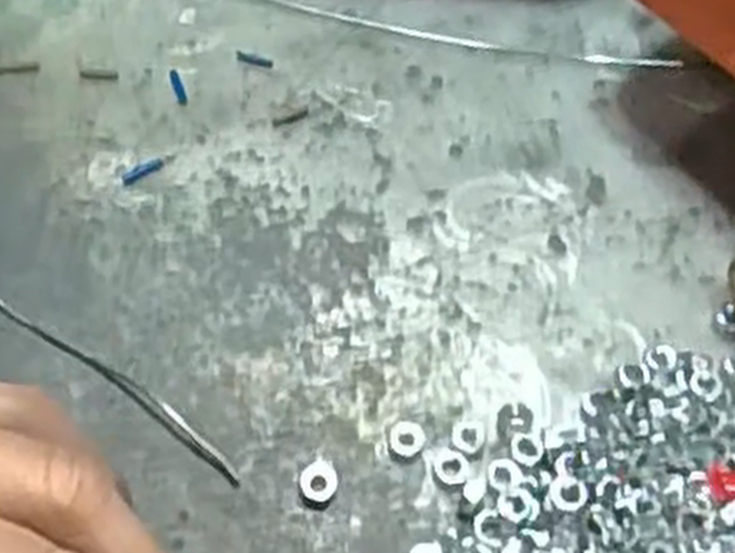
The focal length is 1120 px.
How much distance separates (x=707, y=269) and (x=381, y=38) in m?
0.10

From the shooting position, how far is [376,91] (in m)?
0.29

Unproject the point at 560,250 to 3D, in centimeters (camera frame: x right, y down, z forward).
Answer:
(4.5, -0.7, 26.8)

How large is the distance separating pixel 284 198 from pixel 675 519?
112 mm

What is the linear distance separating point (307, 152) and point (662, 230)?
8.8 cm

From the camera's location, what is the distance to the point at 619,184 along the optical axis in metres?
0.28

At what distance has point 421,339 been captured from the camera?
9.96 inches

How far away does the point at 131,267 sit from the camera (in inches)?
10.20

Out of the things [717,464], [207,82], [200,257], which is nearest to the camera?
[717,464]

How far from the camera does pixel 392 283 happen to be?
0.855 feet

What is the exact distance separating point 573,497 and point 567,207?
0.08 metres

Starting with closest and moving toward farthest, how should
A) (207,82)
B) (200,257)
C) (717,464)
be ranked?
(717,464), (200,257), (207,82)

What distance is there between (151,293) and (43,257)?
2.7 cm

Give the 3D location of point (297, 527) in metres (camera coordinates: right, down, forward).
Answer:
(-0.014, 0.049, 0.231)

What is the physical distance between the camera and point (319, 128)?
0.929ft

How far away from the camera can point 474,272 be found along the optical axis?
0.26 m

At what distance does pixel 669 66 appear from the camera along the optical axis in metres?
0.30

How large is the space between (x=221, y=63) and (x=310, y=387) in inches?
3.77

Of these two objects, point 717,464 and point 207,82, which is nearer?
point 717,464

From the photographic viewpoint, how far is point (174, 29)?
11.71 inches

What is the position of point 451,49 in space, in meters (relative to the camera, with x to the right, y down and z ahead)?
(0.023, -0.061, 0.299)

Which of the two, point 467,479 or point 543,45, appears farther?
point 543,45
